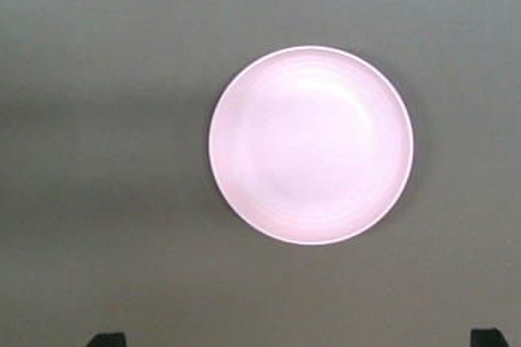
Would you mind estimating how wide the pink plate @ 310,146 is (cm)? Approx. 19.9 cm
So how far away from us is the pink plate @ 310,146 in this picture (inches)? Approx. 22.7 in
